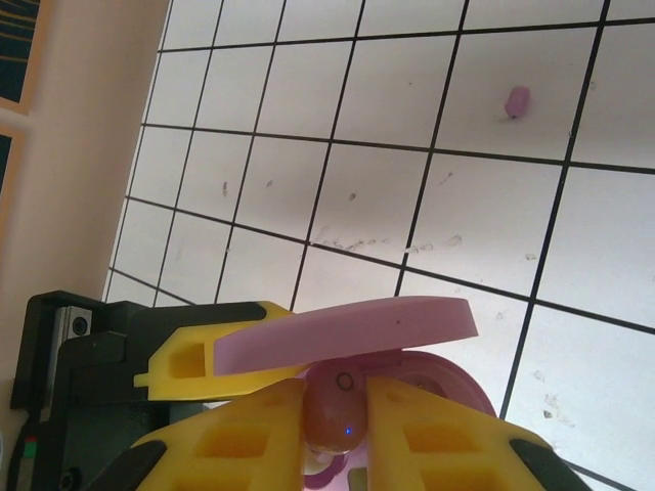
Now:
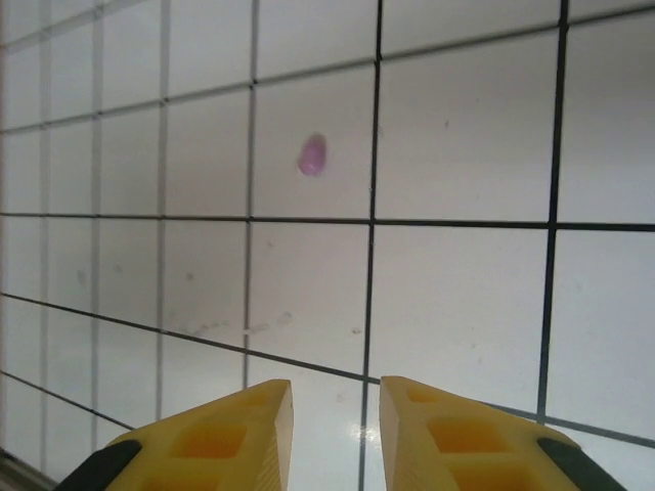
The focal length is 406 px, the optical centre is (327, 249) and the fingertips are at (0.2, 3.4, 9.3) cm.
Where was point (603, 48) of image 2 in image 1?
out of view
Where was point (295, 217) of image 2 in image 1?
[482, 152]
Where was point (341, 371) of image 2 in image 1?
[506, 292]
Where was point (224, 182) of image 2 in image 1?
[409, 116]
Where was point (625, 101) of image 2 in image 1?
out of view
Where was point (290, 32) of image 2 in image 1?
out of view
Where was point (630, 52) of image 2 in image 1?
out of view
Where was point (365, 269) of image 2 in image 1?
[551, 204]
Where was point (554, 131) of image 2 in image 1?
out of view
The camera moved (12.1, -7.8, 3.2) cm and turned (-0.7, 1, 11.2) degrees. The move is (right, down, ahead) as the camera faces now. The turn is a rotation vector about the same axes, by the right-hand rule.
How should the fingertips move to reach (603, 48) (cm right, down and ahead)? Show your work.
Match in image 1: out of view, so can't triangulate
Estimated depth ≈ 19.1 cm
Right of the camera ≈ 13.2 cm
Down from the camera ≈ -9.6 cm
Offset = (right, down, depth) − fingertips = (13.2, -9.6, 19.1) − (0.2, 3.4, 9.3) = (13.0, -13.0, 9.8) cm
Between the fingers? no
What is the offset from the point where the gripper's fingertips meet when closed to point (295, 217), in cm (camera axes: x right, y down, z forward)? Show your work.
Match in image 1: (482, 152)
Lens distortion: small
Corrected for the turn = (482, 152) rotated by (0.7, -1, -11.2) degrees = (452, 120)
Disparity in x = 452 − 295 = 157 px
Pixels from centre = 452 − 327 = 125 px
Depth = (focal length × move right − pixels from centre × move ahead) / disparity = (406 × 12.1 − 125 × 3.2) / 157 = (4912.6 − 400) / 157 = 4512.6 / 157 = 28.7 cm
Right of the camera = (x − centre x) × depth / focal length = (295 − 327) × 28.7 / 406 = -2.3 cm
Down from the camera = (y − centre y) × depth / focal length = (217 − 249) × 28.7 / 406 = -2.3 cm
Offset = (right, down, depth) − fingertips = (-2.3, -2.3, 28.7) − (0.2, 3.4, 9.3) = (-2.5, -5.7, 19.4) cm
Between the fingers? no
